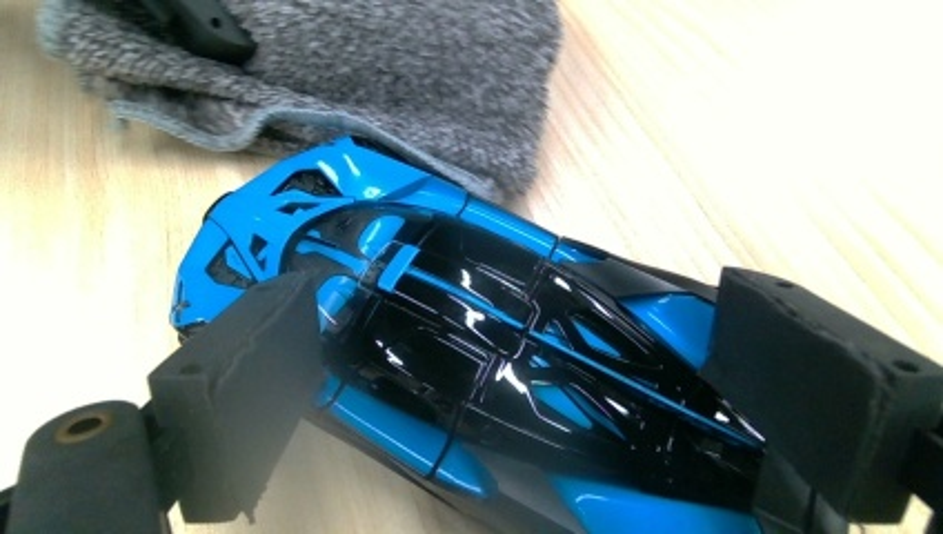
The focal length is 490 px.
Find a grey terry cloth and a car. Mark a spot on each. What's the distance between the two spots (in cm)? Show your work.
Grey terry cloth: pixel (414, 72), depth ≈ 13.4 cm
Car: pixel (519, 343), depth ≈ 8.3 cm
Difference across the image ≈ 7.1 cm
Depth difference = 13.4 − 8.3 = 5.1 cm
Total distance = √(difference across the image² + depth difference²) = √(7.1² + 5.1²) = 8.7 cm
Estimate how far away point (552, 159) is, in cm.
15.8
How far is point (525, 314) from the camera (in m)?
0.09
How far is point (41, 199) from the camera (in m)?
0.15
